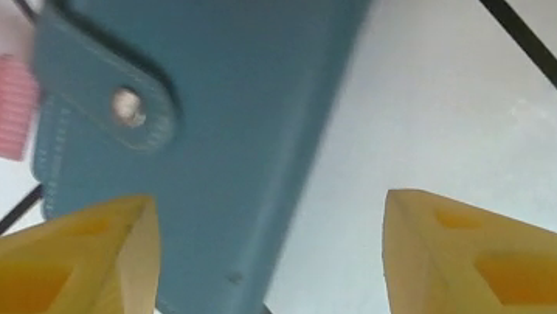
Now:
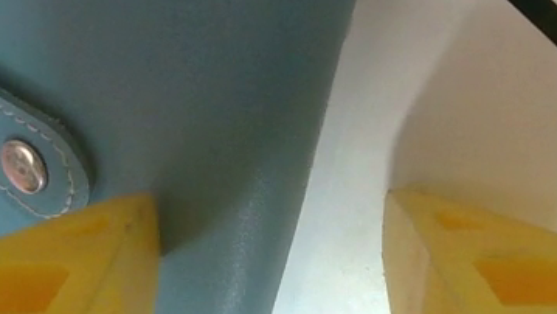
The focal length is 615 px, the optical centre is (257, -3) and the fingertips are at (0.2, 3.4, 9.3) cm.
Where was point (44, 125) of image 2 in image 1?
[148, 77]
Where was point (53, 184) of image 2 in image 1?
[149, 122]
